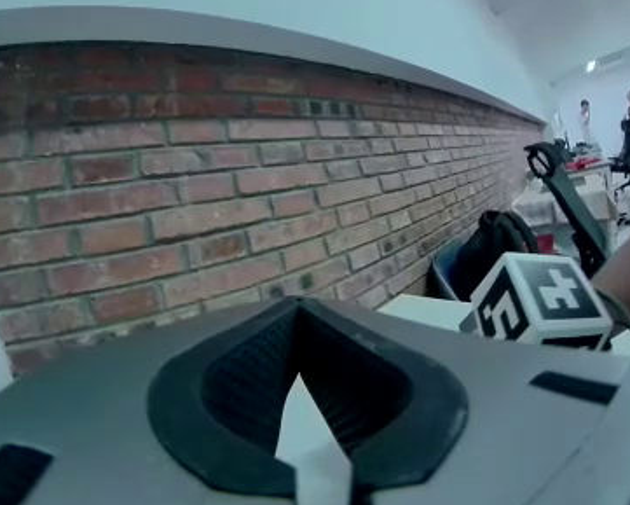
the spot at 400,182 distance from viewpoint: 81.7 centimeters
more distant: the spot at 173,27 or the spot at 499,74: The spot at 499,74
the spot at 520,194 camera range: 173.7 centimeters
